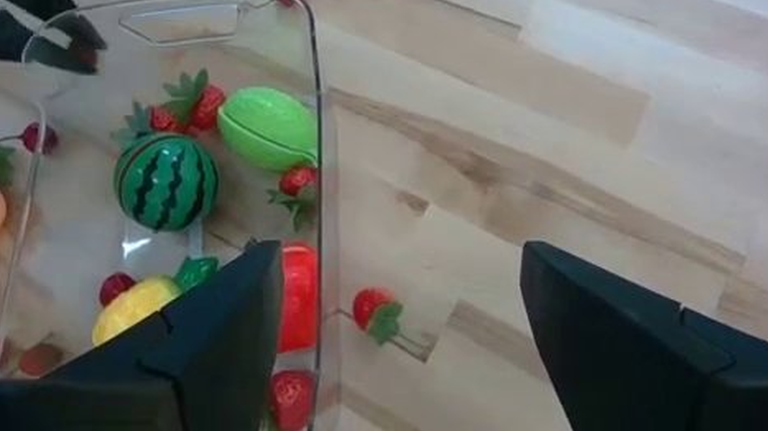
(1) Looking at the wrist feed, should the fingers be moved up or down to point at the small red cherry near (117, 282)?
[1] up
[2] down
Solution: [2]
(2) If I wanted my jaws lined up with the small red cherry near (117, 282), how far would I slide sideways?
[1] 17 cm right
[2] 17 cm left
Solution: [2]
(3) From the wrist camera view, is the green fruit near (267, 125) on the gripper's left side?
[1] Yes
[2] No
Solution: [1]
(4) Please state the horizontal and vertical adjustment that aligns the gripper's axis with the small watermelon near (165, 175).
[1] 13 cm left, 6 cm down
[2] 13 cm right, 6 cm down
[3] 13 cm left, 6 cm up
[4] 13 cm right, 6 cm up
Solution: [1]
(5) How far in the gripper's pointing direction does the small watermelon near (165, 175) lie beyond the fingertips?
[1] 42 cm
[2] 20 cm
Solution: [2]
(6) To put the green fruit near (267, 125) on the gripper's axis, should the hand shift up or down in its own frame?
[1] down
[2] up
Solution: [1]
